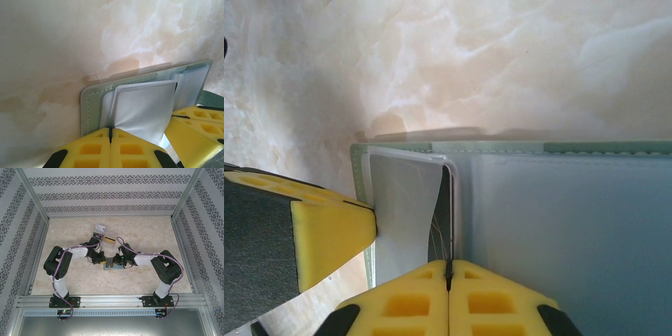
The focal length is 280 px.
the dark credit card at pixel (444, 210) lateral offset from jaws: 0.2 centimetres to the left.
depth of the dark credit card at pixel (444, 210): 10.7 centimetres.
